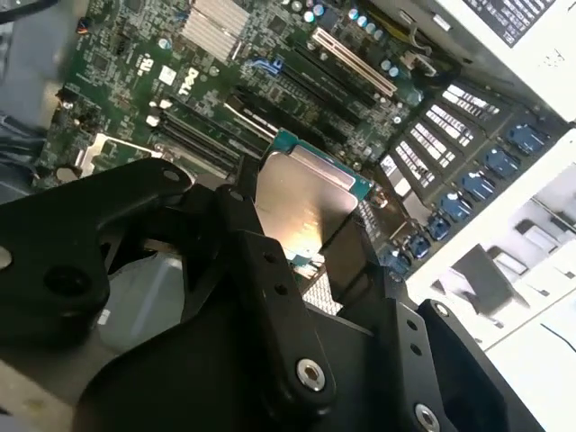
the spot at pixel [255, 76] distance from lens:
31.8cm
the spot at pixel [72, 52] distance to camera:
32.0cm
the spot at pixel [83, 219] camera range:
7.5cm
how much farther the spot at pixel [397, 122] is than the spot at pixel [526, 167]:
13.3cm
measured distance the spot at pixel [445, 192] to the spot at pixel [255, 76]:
18.9cm
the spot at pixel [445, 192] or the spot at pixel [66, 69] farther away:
the spot at pixel [66, 69]
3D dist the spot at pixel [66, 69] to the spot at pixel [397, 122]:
31.5cm
